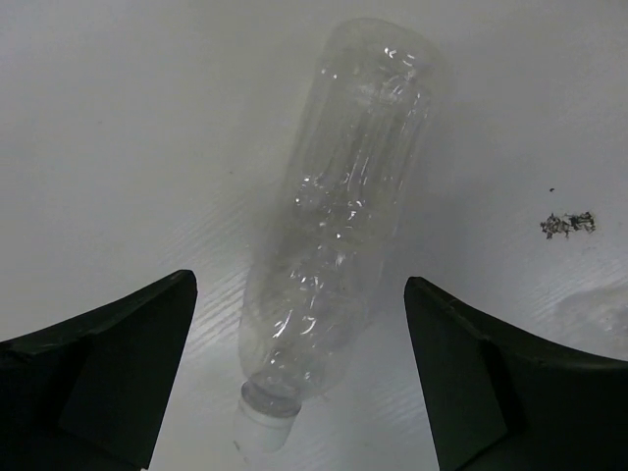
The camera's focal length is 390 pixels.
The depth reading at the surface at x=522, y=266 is 22.1 cm.
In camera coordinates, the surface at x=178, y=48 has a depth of 22.5 cm.
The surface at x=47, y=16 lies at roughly 22.9 cm from the camera.
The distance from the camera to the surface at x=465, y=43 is 21.4 cm.
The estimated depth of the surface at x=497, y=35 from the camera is 21.3 cm.
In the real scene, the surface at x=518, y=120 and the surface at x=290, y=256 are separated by 15.1 cm, point to point.
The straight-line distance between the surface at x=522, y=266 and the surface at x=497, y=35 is 13.1 cm.
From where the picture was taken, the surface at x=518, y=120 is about 21.5 cm away.
